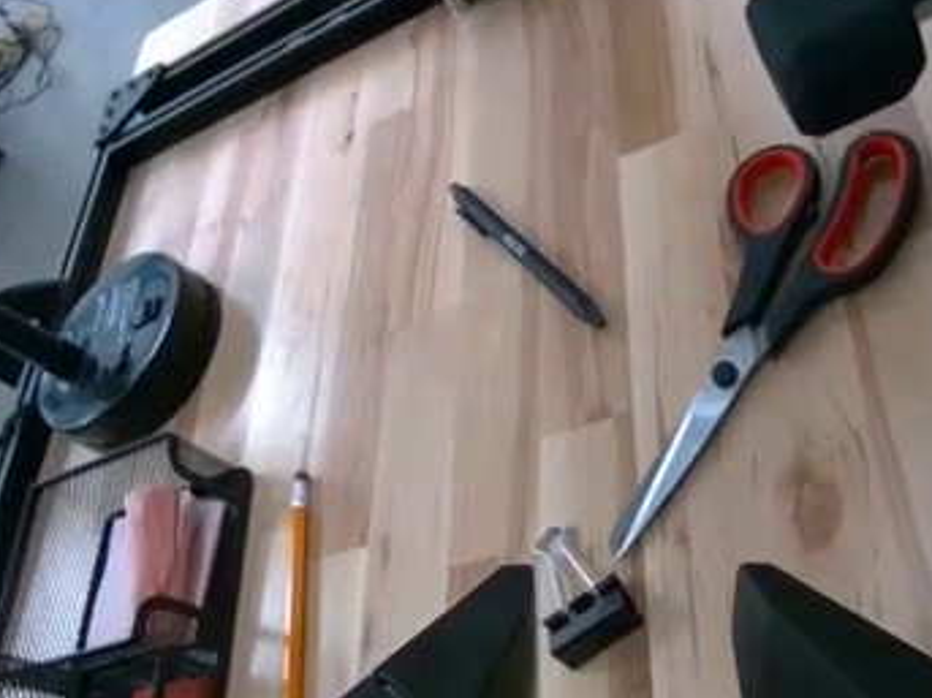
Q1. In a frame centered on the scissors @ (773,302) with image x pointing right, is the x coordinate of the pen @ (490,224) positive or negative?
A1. negative

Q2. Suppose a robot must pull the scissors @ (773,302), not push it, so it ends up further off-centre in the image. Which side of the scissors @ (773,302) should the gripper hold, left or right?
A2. right

